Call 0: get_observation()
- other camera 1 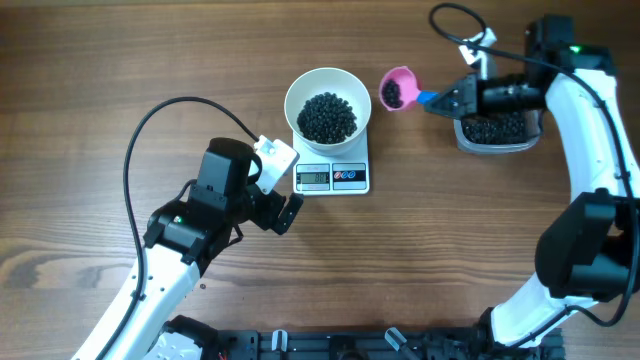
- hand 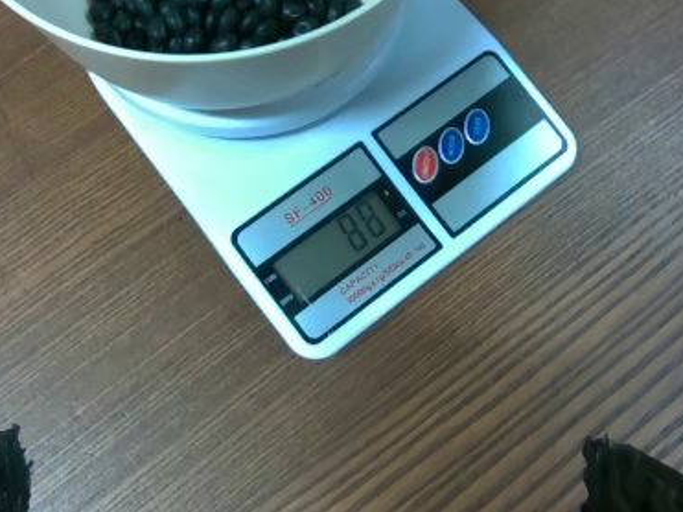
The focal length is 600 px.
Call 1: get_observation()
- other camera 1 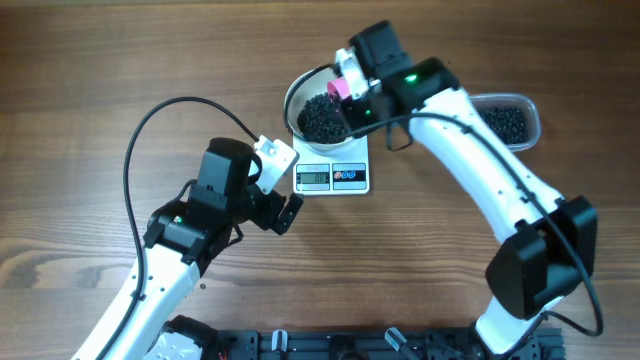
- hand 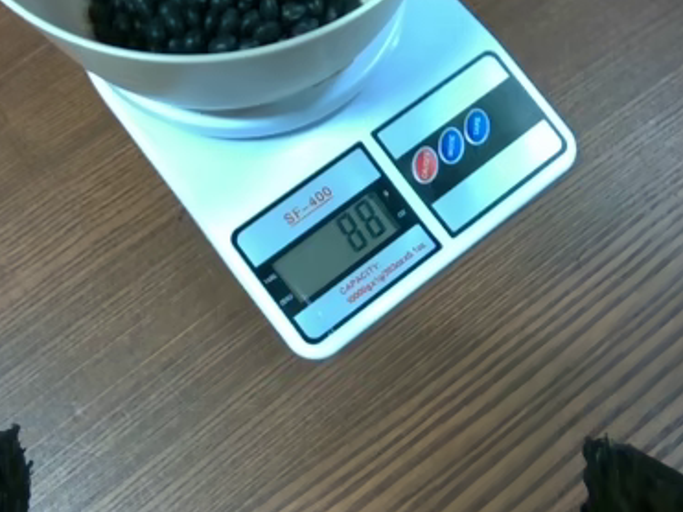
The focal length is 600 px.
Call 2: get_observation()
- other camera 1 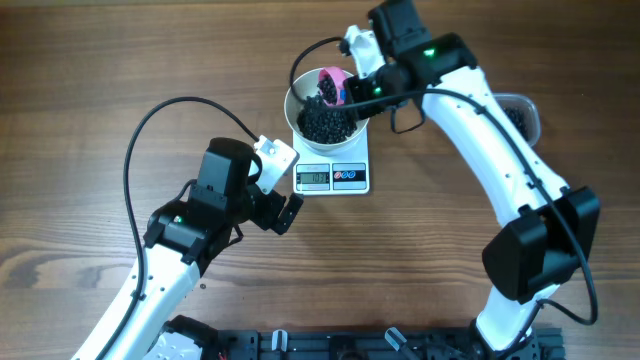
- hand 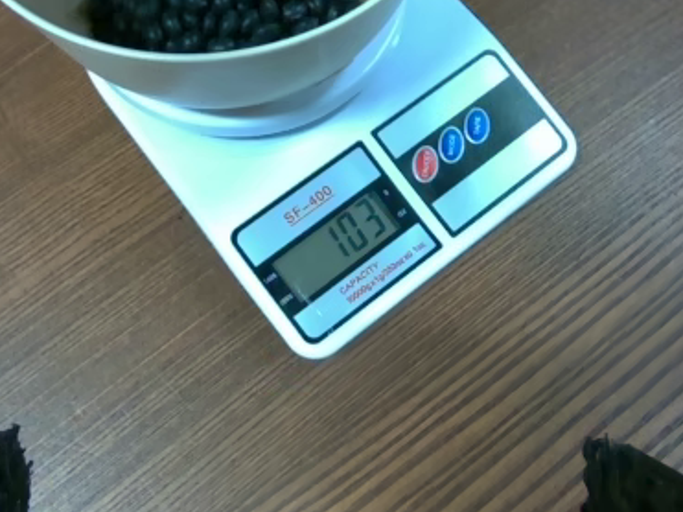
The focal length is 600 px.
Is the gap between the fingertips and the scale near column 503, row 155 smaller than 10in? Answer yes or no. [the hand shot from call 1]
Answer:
Yes
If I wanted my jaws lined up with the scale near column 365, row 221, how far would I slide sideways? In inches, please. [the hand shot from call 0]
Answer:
Compared with the fingertips, the scale near column 365, row 221 sits off to the side by 0.7in to the right.
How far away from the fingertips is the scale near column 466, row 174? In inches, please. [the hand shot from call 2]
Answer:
From the end effector fingertips to the scale near column 466, row 174 it is 7.1in.
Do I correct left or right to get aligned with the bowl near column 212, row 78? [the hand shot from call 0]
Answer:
Relative to my fingers, the bowl near column 212, row 78 is on my left.
